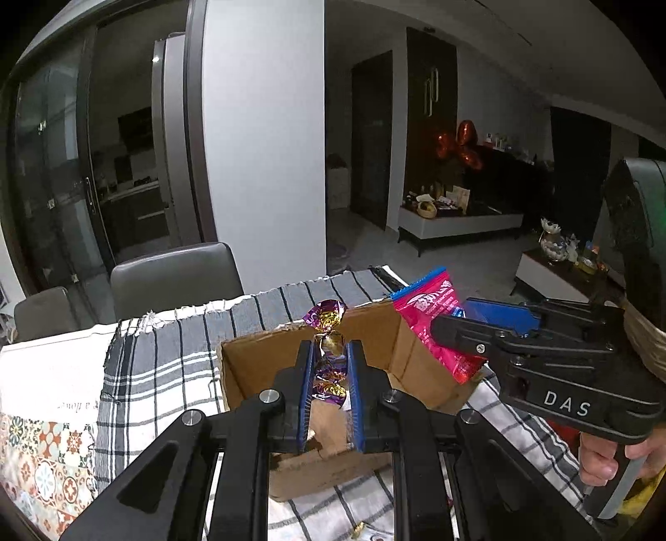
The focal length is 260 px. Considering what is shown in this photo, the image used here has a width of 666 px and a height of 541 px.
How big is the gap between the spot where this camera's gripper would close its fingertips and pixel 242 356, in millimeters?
163

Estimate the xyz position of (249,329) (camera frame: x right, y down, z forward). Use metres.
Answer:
(-0.157, 0.091, 0.480)

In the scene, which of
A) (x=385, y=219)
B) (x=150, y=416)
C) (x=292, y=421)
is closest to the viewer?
(x=292, y=421)

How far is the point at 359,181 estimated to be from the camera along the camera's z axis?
3141mm

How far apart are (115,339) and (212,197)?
0.873 metres

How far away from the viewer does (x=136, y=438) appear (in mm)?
252

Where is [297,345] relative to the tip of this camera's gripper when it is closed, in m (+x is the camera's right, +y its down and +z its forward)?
(-0.036, 0.035, 0.149)

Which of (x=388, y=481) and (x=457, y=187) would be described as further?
(x=457, y=187)

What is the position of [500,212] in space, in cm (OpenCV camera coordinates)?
(203.6, -84.3, 249.7)

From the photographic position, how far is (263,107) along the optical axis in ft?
3.122

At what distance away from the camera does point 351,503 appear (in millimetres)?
217

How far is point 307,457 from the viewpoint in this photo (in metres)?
0.151

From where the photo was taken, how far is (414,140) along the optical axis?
2.052 meters

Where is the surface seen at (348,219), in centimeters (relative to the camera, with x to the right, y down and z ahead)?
(23.0, -79.7, 313.7)

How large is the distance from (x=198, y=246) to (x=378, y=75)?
277.1 cm

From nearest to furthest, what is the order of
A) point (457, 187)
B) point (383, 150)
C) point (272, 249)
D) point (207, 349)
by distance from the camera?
point (207, 349) < point (272, 249) < point (457, 187) < point (383, 150)

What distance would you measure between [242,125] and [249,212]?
0.447m

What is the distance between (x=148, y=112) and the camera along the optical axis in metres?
2.027

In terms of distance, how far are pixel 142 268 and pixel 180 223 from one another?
89.2cm

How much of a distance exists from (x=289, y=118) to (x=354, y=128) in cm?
229.8

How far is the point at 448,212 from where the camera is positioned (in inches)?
85.87

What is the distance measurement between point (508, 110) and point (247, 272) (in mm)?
3612

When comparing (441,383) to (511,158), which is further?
(511,158)

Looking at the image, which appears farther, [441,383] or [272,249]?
[272,249]

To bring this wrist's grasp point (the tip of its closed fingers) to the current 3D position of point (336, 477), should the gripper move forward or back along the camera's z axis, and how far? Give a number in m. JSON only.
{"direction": "forward", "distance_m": 0.065}

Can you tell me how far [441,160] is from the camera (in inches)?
86.92

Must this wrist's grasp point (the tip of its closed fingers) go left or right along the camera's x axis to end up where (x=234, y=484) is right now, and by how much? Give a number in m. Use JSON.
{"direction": "left", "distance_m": 0.022}
